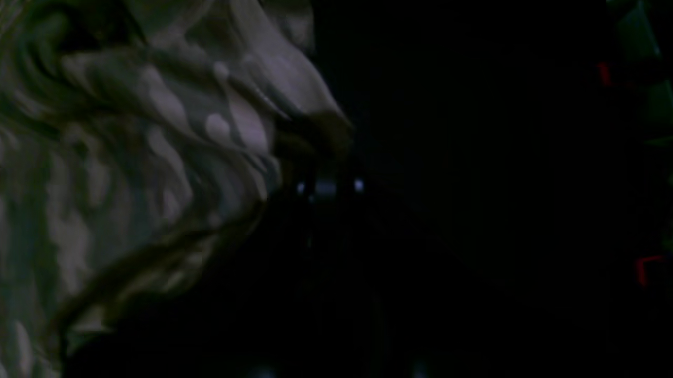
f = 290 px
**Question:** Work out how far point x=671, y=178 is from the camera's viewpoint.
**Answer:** About 12.8 inches

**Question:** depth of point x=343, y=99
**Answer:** About 8.6 inches

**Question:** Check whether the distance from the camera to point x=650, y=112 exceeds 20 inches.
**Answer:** Nope

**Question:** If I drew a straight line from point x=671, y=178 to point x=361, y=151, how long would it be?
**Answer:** About 15.1 inches

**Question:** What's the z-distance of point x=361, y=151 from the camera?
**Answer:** About 8.5 inches

